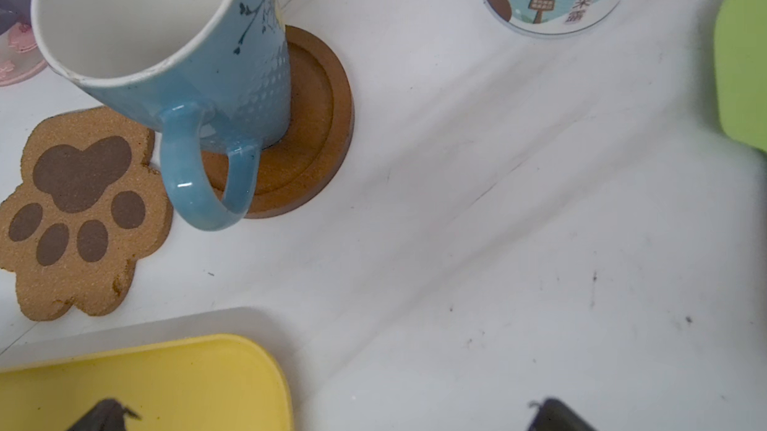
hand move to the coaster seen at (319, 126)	left 0.0 cm, up 1.3 cm, forward 15.4 cm
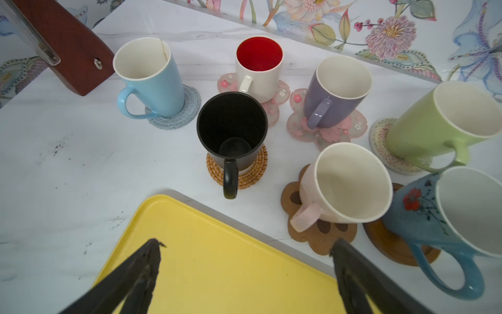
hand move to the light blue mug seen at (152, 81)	left 12.8 cm, up 5.5 cm, forward 20.3 cm
